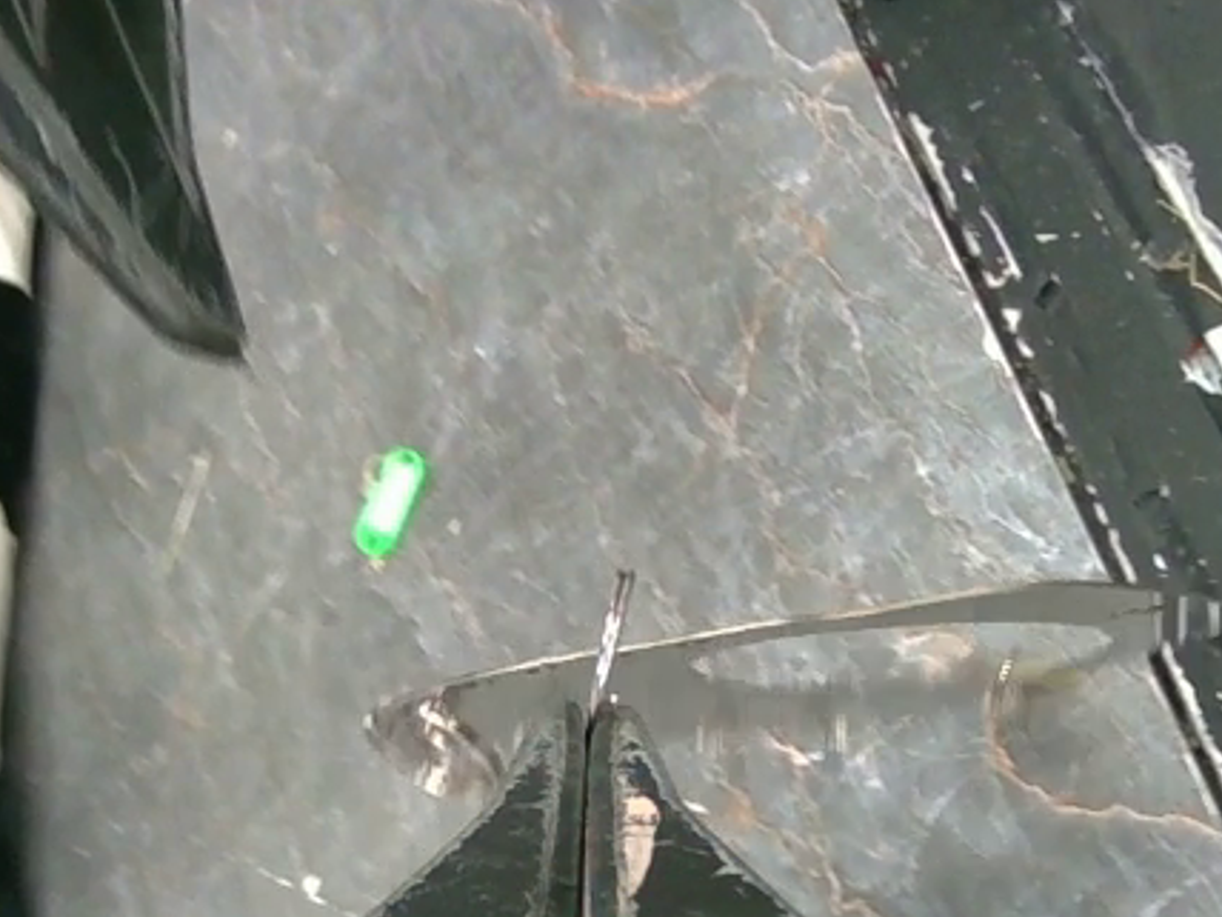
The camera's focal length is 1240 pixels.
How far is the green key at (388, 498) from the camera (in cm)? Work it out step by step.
Real size ≈ 5.0 cm
Endpoints: (365, 555), (410, 449)
Apparent size = √((410 − 365)² + (555 − 449)²) = 115 px
Distance = focal length × real size / apparent size = 1240 × 5.0 / 115 = 53.9 cm
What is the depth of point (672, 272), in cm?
48.4
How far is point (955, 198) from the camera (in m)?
0.420
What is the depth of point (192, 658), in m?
0.592
